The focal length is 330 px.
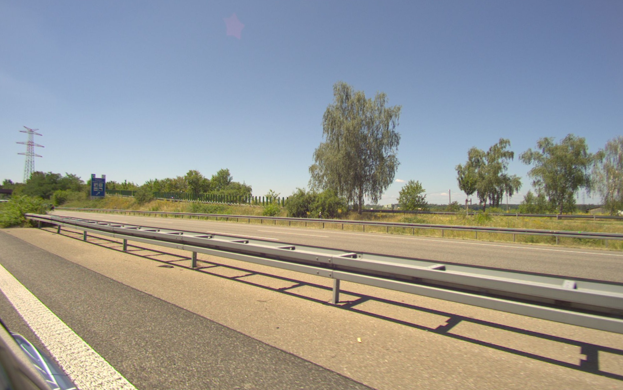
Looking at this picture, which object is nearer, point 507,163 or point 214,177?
point 507,163

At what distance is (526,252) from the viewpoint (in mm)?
13547

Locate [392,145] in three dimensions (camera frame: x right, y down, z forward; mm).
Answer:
(8240, -4884, 34197)

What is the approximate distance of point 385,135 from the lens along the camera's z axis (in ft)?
113

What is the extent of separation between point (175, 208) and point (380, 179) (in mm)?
35516

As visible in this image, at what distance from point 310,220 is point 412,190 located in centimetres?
1882

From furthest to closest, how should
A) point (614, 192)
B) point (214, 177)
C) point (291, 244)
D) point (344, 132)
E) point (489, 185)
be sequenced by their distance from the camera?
point (214, 177) → point (614, 192) → point (489, 185) → point (344, 132) → point (291, 244)

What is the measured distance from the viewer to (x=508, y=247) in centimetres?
1577

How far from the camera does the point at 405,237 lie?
2095 cm

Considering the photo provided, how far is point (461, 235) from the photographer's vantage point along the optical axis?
920 inches

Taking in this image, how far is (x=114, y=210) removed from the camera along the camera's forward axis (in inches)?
2625

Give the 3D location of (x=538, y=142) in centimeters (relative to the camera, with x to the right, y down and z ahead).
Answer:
(2828, -630, 4202)

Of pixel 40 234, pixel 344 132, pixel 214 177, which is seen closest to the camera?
pixel 40 234

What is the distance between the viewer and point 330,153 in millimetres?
36938

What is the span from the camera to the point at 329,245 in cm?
1370

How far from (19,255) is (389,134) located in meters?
30.2

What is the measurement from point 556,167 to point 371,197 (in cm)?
2266

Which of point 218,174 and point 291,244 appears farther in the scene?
point 218,174

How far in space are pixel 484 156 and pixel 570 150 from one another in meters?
9.82

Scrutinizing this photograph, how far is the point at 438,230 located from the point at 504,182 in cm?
2260

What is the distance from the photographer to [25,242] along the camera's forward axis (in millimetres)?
12030

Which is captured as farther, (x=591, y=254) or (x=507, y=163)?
(x=507, y=163)

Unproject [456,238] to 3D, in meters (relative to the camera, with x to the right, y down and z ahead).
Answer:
(8.93, 2.62, 20.67)
